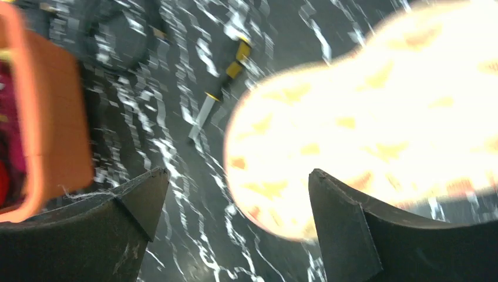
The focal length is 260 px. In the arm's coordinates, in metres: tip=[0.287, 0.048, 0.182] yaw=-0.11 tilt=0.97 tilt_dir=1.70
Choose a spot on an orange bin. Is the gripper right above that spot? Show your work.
Orange bin: pixel (44, 66)
Going straight down, the gripper lands at: (281, 166)
Offset right in the picture ≈ -0.305 m
Offset up in the picture ≈ 0.133 m
Picture right, in the arm's axes = (cos(yaw), sin(yaw)) = (cos(-0.11), sin(-0.11)) = (0.994, -0.110)
Picture up, in the arm's axes = (-sin(yaw), cos(yaw)) = (0.110, 0.994)
Move = offset right × picture right + offset up × picture up = -0.305 × (0.994, -0.110) + 0.133 × (0.110, 0.994) = (-0.289, 0.166) m
Goal = tip + move = (0.287, 0.048) + (-0.289, 0.166) = (-0.002, 0.214) m
Length of the move = √((-0.289)² + 0.166²) = 0.333 m
Lined up (within 0.02 m)? 0.333 ≥ 0.02, so no
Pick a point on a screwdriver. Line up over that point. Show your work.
Screwdriver: pixel (234, 55)
Going straight down, the gripper lands at: (281, 166)
Offset right in the picture ≈ -0.068 m
Offset up in the picture ≈ 0.144 m
Picture right, in the arm's axes = (cos(yaw), sin(yaw)) = (cos(-0.11), sin(-0.11)) = (0.994, -0.110)
Picture up, in the arm's axes = (-sin(yaw), cos(yaw)) = (0.110, 0.994)
Move = offset right × picture right + offset up × picture up = -0.068 × (0.994, -0.110) + 0.144 × (0.110, 0.994) = (-0.052, 0.151) m
Goal = tip + move = (0.287, 0.048) + (-0.052, 0.151) = (0.235, 0.199) m
Length of the move = √((-0.052)² + 0.151²) = 0.160 m
Lined up to begin with (within 0.02 m)? 0.160 ≥ 0.02, so no
